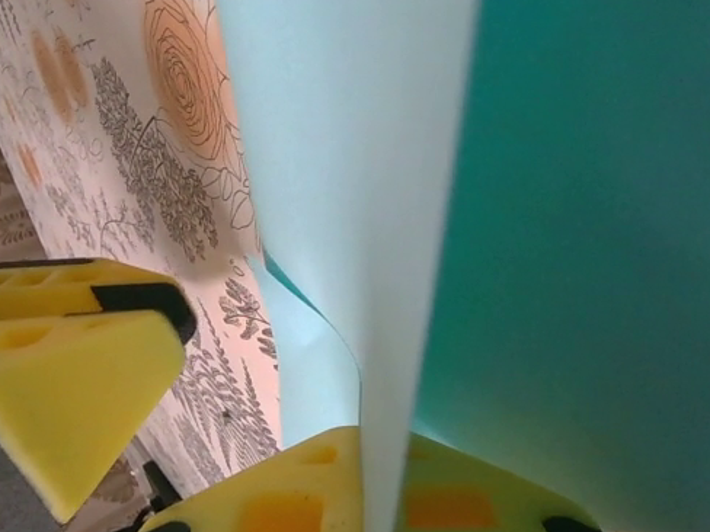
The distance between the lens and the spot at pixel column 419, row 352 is 93 millimetres.
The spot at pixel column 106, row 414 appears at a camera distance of 115 millimetres.
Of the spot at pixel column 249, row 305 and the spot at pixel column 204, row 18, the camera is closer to the spot at pixel column 204, row 18.
